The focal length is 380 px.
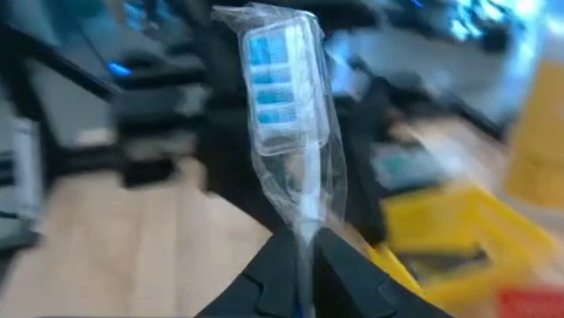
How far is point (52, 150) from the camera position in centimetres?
60.0

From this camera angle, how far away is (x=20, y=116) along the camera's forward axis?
1.840ft

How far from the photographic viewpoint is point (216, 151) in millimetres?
186

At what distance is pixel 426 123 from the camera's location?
28.21 inches

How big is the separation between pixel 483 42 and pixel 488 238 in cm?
400.7

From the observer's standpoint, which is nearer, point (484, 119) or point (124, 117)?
point (124, 117)

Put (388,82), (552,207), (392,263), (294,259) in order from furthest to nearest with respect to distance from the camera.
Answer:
1. (552,207)
2. (392,263)
3. (388,82)
4. (294,259)

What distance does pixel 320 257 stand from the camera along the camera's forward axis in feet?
0.29

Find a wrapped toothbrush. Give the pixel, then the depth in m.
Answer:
[287, 116], 0.113 m

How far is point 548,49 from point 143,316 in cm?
49.4

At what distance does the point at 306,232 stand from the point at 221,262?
35.4 cm

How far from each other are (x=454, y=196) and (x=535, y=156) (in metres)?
0.10

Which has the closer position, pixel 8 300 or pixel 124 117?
pixel 124 117

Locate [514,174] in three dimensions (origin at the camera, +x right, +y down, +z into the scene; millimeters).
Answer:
(283, 19, 467)

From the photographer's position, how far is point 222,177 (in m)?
0.20

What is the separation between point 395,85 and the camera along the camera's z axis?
23.9 centimetres

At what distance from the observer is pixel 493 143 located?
0.64 metres

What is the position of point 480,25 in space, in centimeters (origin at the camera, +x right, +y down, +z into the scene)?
(192.1, -129.3, 377.9)
